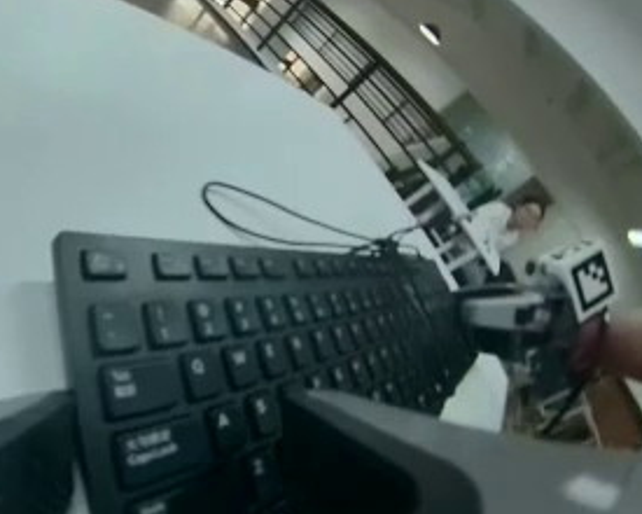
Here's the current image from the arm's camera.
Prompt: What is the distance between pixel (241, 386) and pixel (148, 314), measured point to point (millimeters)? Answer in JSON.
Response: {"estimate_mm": 48}

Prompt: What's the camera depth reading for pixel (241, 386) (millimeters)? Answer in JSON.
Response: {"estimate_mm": 136}

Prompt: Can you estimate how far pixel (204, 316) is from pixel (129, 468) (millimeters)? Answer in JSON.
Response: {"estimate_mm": 63}

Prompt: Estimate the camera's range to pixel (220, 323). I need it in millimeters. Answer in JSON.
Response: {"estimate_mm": 141}

